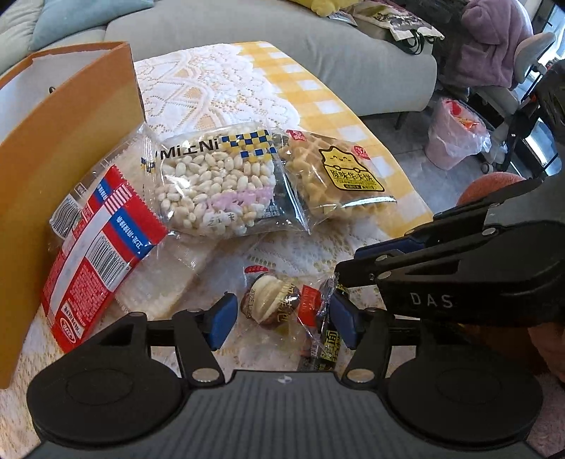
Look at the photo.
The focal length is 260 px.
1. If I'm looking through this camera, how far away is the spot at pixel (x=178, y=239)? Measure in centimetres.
Approximately 15.5 centimetres.
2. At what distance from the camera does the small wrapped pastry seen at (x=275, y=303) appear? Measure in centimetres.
The camera is 14.5 centimetres from the small wrapped pastry seen at (x=275, y=303).
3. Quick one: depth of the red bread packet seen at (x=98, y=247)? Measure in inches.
5.0 inches, roughly.
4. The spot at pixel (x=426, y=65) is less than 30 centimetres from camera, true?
Nope
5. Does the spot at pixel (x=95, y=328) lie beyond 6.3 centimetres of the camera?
Yep
